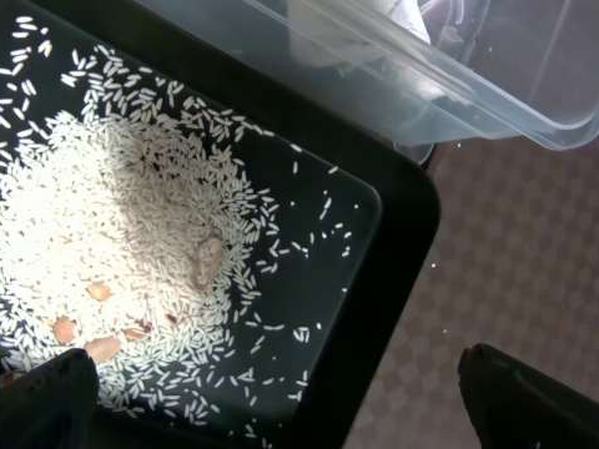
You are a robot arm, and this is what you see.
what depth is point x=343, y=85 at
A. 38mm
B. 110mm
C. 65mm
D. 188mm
D. 188mm
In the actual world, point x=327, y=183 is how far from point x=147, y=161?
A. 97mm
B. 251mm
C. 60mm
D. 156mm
A. 97mm
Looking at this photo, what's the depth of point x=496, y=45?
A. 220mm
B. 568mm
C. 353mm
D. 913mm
A. 220mm
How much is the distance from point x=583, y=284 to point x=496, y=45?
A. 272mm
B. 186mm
B. 186mm
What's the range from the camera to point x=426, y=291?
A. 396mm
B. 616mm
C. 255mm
C. 255mm
